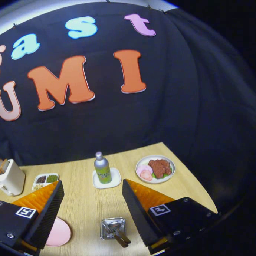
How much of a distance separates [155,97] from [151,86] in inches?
3.24

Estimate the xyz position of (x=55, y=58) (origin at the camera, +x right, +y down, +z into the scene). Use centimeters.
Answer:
(-35.5, -46.0, 47.9)

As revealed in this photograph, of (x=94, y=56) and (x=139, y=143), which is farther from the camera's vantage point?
(x=139, y=143)

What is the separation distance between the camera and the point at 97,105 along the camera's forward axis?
0.672m

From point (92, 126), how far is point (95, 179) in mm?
367

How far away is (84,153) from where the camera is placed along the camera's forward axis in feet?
2.642

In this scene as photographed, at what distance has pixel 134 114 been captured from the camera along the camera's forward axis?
29.39 inches

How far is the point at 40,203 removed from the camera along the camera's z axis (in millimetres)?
64

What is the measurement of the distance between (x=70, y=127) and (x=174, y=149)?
32.80 inches

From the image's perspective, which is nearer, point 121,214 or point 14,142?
point 121,214

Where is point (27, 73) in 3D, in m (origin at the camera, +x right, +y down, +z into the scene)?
(-0.546, -0.391, 0.463)

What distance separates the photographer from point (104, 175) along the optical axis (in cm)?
48.0

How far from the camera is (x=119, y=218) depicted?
1.082ft

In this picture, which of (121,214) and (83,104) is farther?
(83,104)

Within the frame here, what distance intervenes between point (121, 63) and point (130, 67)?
1.98 inches

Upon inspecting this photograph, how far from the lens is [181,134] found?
918 millimetres

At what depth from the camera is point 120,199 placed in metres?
0.429
